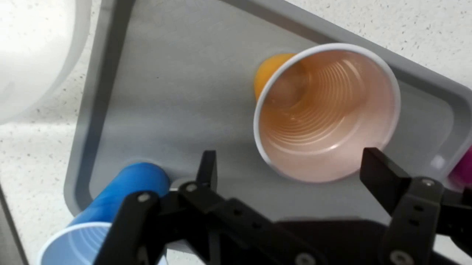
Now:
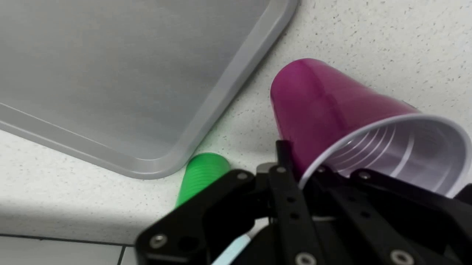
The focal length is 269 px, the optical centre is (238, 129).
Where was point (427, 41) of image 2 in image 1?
out of view
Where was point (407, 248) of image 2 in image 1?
on the gripper
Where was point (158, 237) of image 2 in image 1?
on the gripper
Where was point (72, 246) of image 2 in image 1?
out of view
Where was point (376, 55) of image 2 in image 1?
out of view
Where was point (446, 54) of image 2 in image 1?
out of view
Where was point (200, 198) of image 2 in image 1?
on the gripper
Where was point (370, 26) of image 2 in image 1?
out of view
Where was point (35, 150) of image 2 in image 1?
out of view
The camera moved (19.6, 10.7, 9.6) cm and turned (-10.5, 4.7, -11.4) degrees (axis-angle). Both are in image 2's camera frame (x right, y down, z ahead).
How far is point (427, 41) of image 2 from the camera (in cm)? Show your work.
Match in image 1: out of view, so can't triangulate
Depth by eye ~ 28.0 cm
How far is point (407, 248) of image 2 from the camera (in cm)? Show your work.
Match in image 1: it moves with the camera, so can't triangulate
Depth by eye ~ 7.2 cm
